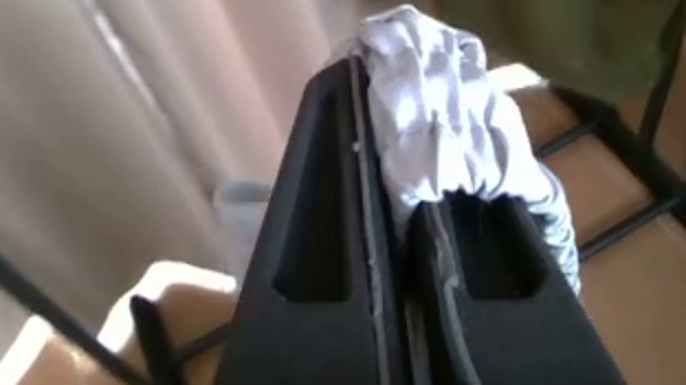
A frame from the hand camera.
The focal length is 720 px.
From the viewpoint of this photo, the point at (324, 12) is 813 millimetres away.
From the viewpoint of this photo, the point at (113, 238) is 1023 millimetres away.
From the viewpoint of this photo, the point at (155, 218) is 1006 millimetres away.
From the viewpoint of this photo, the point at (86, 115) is 798 millimetres away.
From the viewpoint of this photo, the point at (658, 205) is 1056 millimetres away.
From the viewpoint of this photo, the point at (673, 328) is 985 millimetres away.
